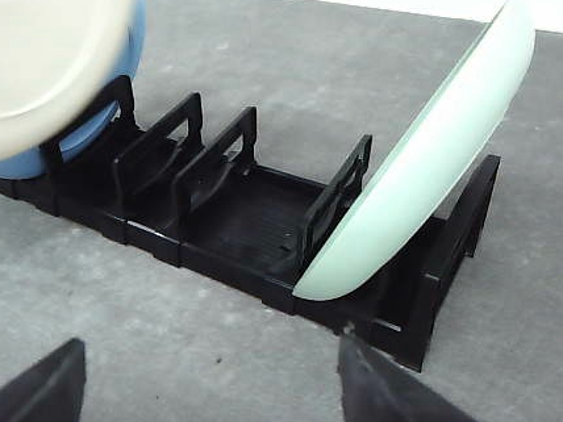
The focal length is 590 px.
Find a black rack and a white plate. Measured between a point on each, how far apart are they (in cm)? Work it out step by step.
Black rack: at (222, 216), depth ≈ 45.9 cm
White plate: at (445, 137), depth ≈ 24.7 cm
Difference in the image plane ≈ 9.4 cm
Depth difference = 45.9 - 24.7 = 21.2 cm
Straight-line distance = sqrt(difference in the image plane^2 + depth difference^2) = sqrt(9.4^2 + 21.2^2) = 23.2 cm
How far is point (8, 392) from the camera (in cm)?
9.9
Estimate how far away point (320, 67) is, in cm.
62.8
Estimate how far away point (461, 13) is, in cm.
68.0
